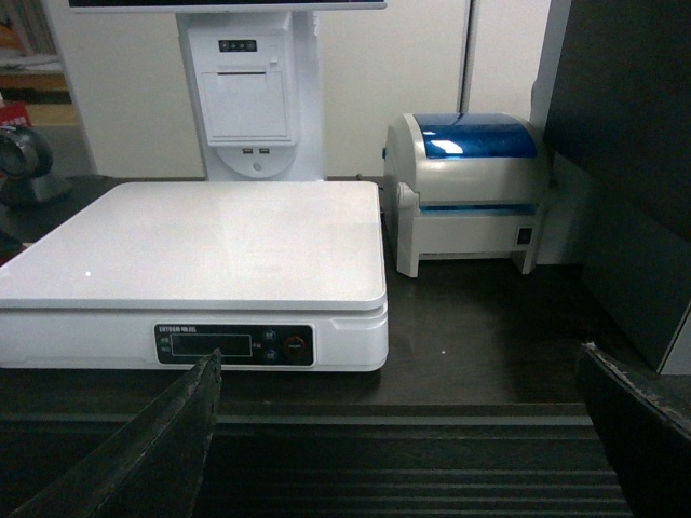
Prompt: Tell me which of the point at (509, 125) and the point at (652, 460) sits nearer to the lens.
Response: That would be the point at (652, 460).

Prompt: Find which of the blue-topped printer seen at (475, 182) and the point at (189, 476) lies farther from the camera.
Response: Probably the blue-topped printer seen at (475, 182).

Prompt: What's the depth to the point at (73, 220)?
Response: The camera is 0.487 metres from the point at (73, 220).

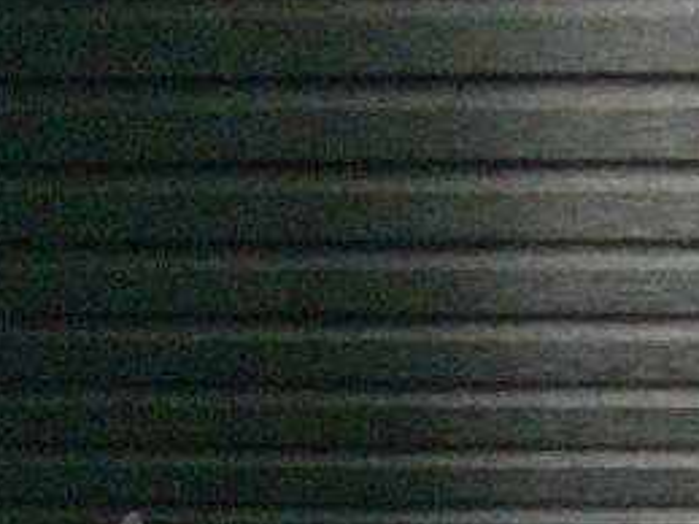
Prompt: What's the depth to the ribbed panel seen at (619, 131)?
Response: The camera is 0.280 metres from the ribbed panel seen at (619, 131).

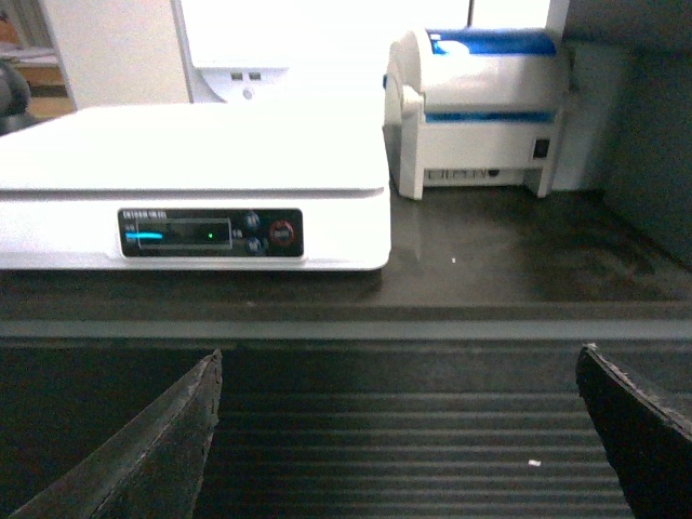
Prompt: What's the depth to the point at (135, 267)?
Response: The camera is 0.324 metres from the point at (135, 267).

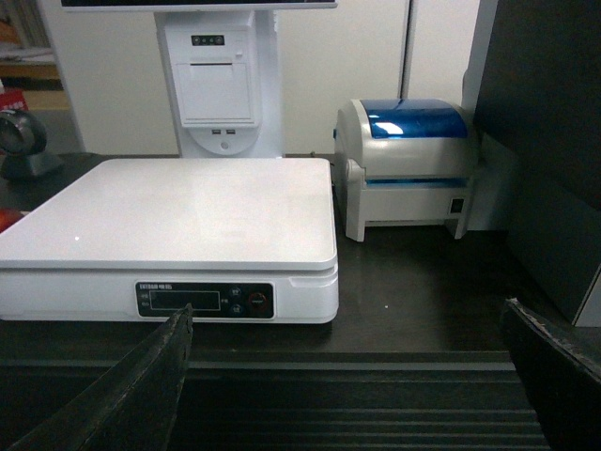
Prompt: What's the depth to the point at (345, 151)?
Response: The camera is 0.529 metres from the point at (345, 151).

